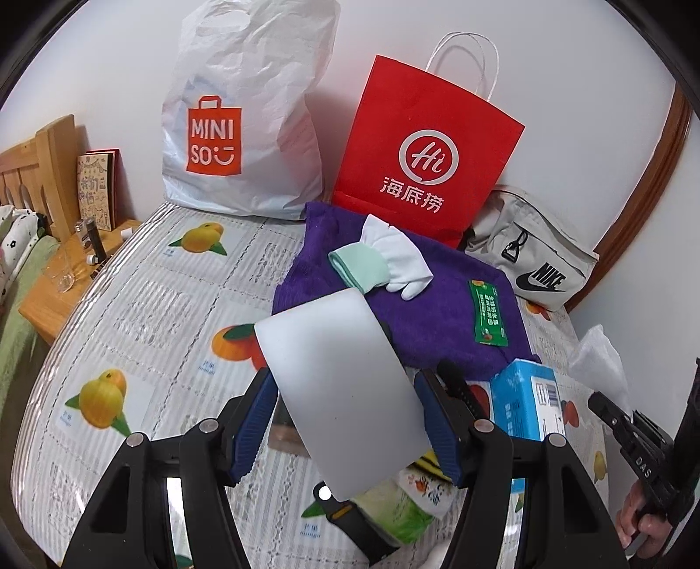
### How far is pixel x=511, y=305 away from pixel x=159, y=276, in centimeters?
50.5cm

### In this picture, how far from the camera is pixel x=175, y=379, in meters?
0.204m

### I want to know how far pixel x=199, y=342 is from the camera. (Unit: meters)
0.235m

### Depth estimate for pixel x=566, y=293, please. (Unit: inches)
17.0in

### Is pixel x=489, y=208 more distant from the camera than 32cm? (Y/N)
Y

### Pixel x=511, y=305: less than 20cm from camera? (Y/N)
N

